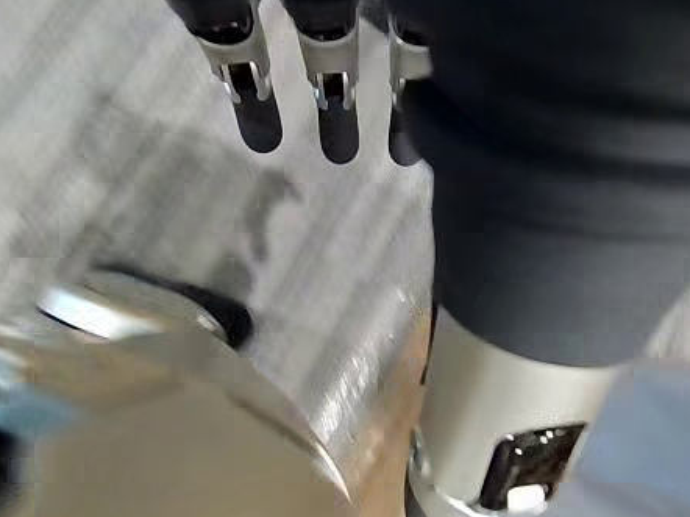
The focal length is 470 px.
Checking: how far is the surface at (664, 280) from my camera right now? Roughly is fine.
Depth: 6 centimetres.
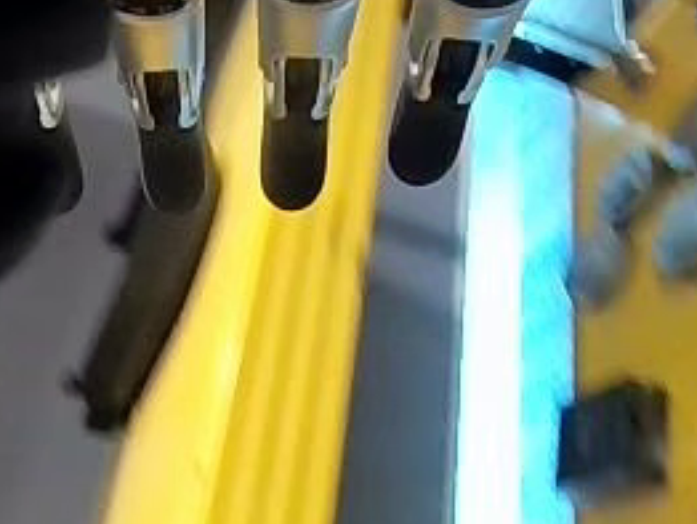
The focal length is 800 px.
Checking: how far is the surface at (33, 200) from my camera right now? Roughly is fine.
Depth: 6 centimetres.
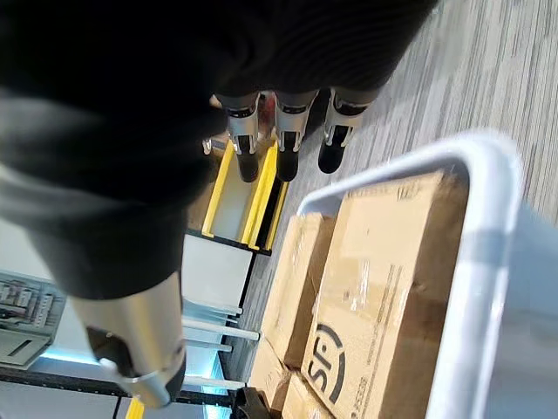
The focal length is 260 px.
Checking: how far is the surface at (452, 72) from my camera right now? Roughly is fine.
Depth: 87 centimetres.
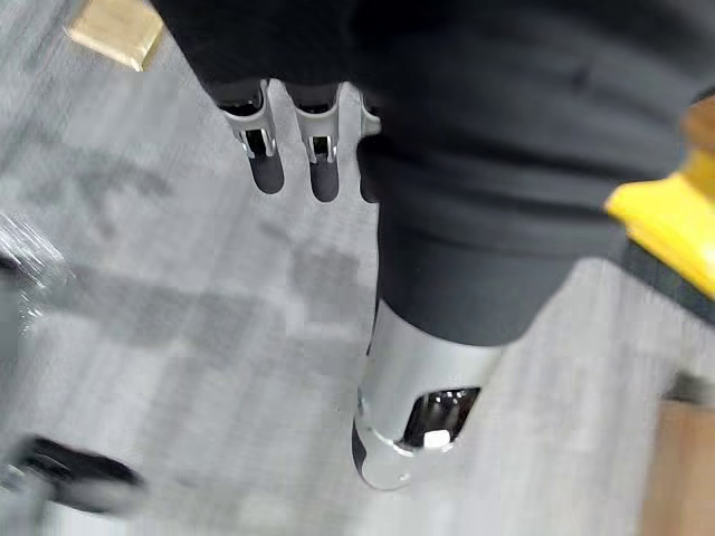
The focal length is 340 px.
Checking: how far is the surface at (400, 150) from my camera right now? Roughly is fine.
Depth: 7 centimetres.
